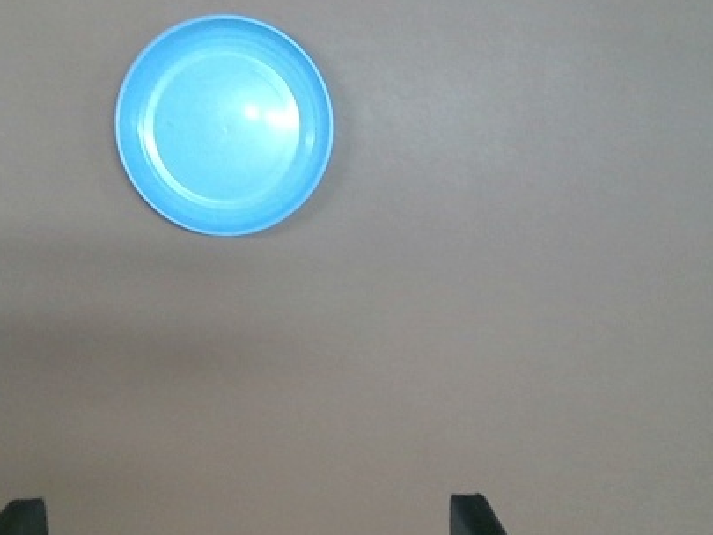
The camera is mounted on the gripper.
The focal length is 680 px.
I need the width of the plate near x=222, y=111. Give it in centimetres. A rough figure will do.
approx. 20cm
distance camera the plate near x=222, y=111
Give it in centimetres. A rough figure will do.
approx. 63cm
